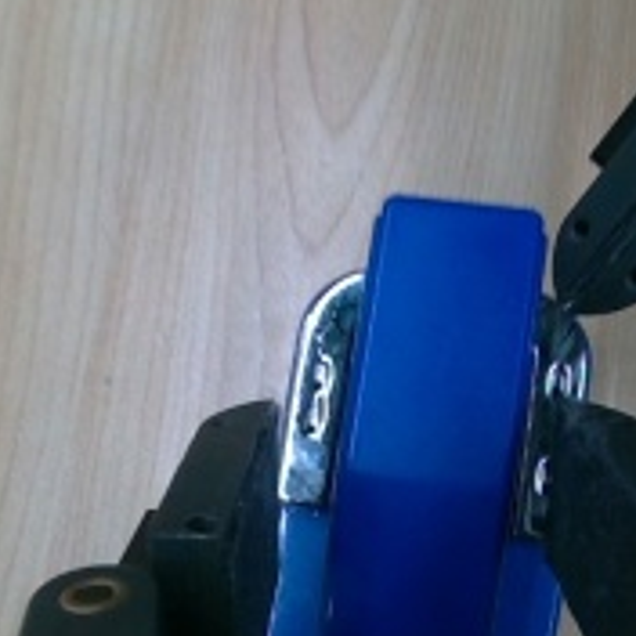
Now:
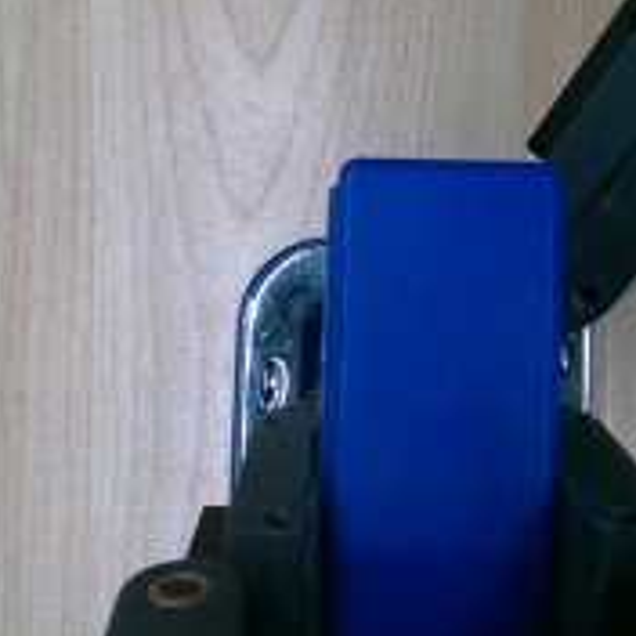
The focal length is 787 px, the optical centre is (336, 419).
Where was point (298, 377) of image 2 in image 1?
[340, 376]
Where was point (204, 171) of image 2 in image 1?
[280, 212]
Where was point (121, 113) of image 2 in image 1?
[218, 161]
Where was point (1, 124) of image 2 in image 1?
[121, 162]
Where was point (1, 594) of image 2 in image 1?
[71, 543]
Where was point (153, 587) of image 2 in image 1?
on the gripper
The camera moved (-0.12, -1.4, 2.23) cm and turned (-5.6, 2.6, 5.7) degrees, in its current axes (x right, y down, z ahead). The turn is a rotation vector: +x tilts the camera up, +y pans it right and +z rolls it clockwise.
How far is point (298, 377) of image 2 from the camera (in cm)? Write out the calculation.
In image 1: (340, 376)
Lens distortion: small
Corrected for the turn = (340, 376) rotated by (5.6, -2.6, -5.7) degrees = (296, 300)
Shift in y = 300 - 377 = -77 px
Pixels from centre = 300 - 419 = -119 px
Depth = (focal length * move down - pixels from centre * move ahead) / shift = (787 * (-1.4) - (-119) * 2.23) / (-77) = (-1101.8 - (-265.37)) / (-77) = -836.43 / (-77) = 10.9 cm
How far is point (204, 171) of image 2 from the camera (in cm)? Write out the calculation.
In image 1: (280, 212)
Lens distortion: small
Corrected for the turn = (280, 212) rotated by (5.6, -2.6, -5.7) degrees = (217, 135)
Shift in y = 135 - 171 = -36 px
Pixels from centre = 135 - 419 = -284 px
Depth = (focal length * move down - pixels from centre * move ahead) / shift = (787 * (-1.4) - (-284) * 2.23) / (-36) = (-1101.8 - (-633.32)) / (-36) = -468.48 / (-36) = 13.0 cm
